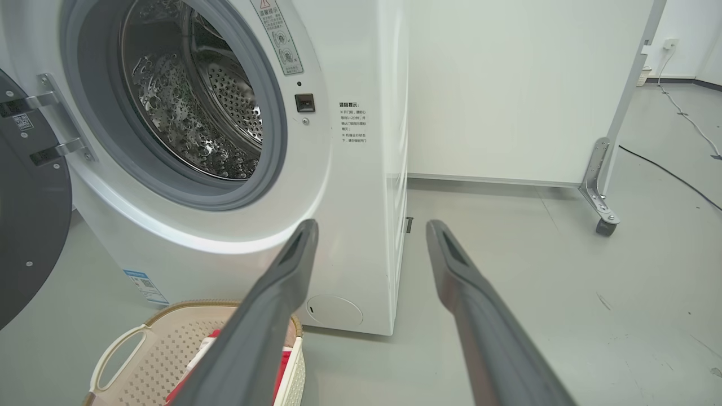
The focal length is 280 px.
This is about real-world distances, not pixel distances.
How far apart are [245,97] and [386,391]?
717 mm

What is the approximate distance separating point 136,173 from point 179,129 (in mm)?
220

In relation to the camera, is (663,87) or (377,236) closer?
(377,236)

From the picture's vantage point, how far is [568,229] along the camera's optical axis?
78.3cm

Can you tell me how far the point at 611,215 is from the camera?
2.396ft

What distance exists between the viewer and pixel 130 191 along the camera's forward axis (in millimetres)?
451

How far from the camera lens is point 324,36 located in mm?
253

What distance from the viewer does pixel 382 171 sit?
321mm

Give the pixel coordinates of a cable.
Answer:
(690, 186)

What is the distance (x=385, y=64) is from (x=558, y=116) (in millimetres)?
713

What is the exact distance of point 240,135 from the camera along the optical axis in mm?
769

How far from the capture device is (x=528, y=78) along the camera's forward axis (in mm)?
712

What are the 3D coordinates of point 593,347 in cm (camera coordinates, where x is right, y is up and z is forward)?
(43.4, -27.0, 49.8)

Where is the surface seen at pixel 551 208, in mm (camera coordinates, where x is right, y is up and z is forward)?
(608, -22, 872)

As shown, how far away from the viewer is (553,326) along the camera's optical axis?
54.1cm

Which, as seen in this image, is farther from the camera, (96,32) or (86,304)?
(86,304)

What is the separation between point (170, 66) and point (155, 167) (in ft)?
0.990

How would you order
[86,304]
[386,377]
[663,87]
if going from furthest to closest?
[663,87] > [86,304] > [386,377]
